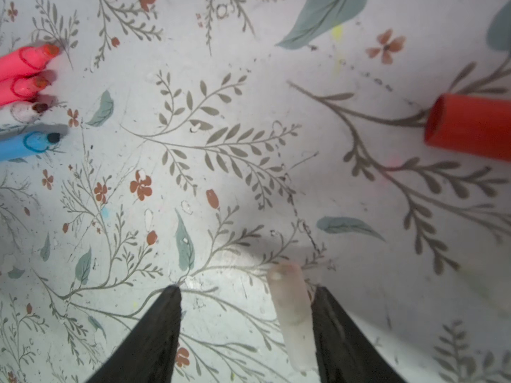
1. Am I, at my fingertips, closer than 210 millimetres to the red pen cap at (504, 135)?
Yes
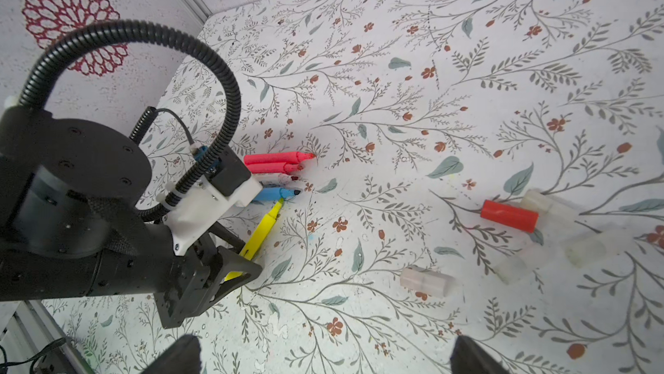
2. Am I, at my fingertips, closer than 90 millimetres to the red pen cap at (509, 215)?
No
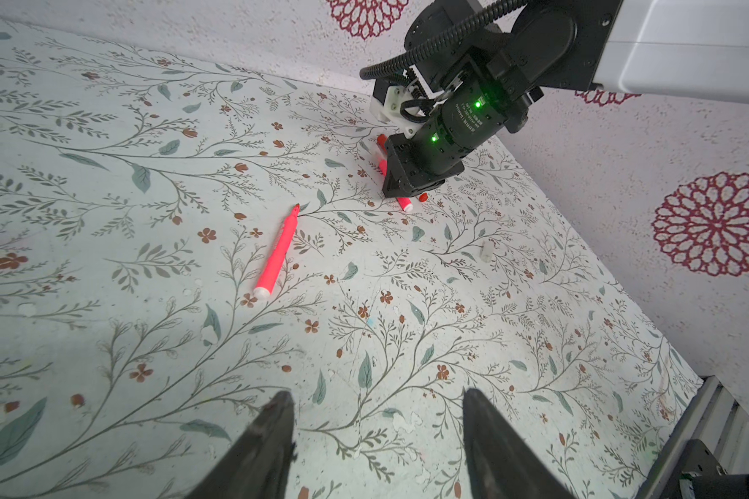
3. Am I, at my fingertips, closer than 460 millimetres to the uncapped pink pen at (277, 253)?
Yes
